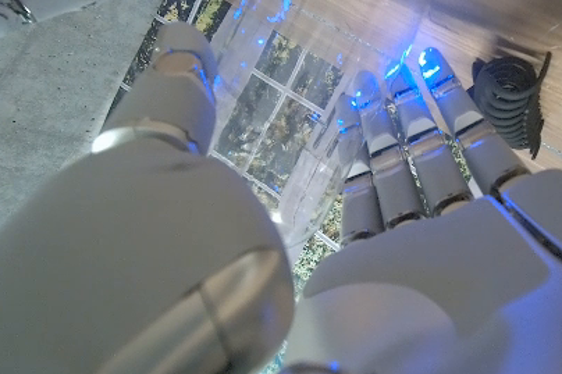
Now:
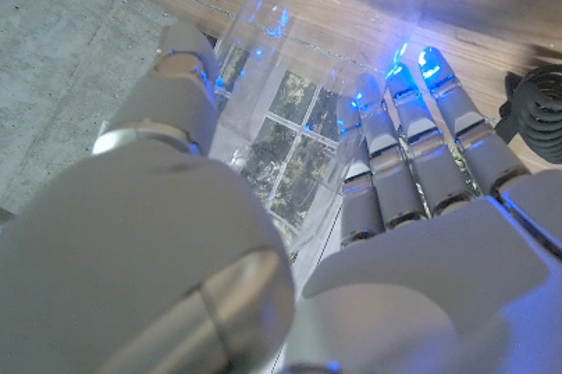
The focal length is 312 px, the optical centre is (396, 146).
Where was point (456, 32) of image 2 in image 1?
[431, 14]
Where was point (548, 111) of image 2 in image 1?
[503, 100]
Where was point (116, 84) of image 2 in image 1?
[91, 23]
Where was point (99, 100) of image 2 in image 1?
[73, 38]
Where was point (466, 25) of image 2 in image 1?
[438, 9]
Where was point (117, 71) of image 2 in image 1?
[93, 9]
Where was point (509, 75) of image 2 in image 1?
[477, 61]
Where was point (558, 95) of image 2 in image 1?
[516, 84]
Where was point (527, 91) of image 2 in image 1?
[486, 79]
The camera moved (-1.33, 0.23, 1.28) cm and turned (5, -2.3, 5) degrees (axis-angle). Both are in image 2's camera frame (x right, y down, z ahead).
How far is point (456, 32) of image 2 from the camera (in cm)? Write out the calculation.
Match in image 1: (431, 14)
Lens distortion: small, but non-square pixels can throw off triangulation
Depth ≈ 19.0 cm
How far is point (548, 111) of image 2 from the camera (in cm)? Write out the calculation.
Match in image 1: (503, 100)
Lens distortion: small
Without the rotation = (503, 100) rotated by (-5, 2.3, -5) degrees = (513, 117)
Shift in x = 513 − 548 = -35 px
Pixels from centre = 513 − 396 = 117 px
Depth = (focal length × move right − pixels from centre × move ahead) ÷ shift = (312 × (-1.33) − 117 × 1.28) ÷ (-35) = (-414.96 − 149.76) ÷ (-35) = -564.72 ÷ (-35) = 16.1 cm
